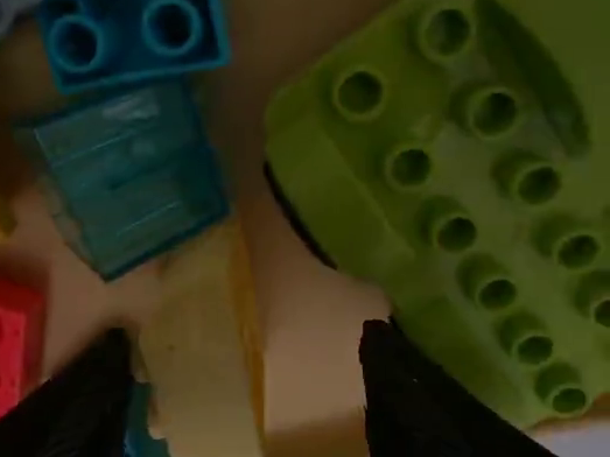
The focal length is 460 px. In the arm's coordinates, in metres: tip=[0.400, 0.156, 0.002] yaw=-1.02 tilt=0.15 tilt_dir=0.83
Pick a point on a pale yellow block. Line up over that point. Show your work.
Pale yellow block: pixel (200, 359)
Where the gripper would land: (249, 348)
Gap right in the picture ≈ -0.009 m
Gap up in the picture ≈ 0.005 m (measured parallel to the ground, though from here the point appears below the landing spot)
Picture right, in the arm's axes = (cos(yaw), sin(yaw)) = (cos(-1.02), sin(-1.02)) = (0.523, -0.852)
Picture up, in the arm's axes = (-sin(yaw), cos(yaw)) = (0.852, 0.523)
Move = gap right · picture right + gap up · picture up = -0.009 · (0.523, -0.852) + 0.005 · (0.852, 0.523) = (0.000, 0.010) m
New position = tip + move = (0.400, 0.156) + (0.000, 0.010) = (0.400, 0.166) m
Distance to move = √(0.000² + 0.010²) = 0.010 m
Lined up to begin with (within 0.02 m)? 0.010 < 0.02, so yes
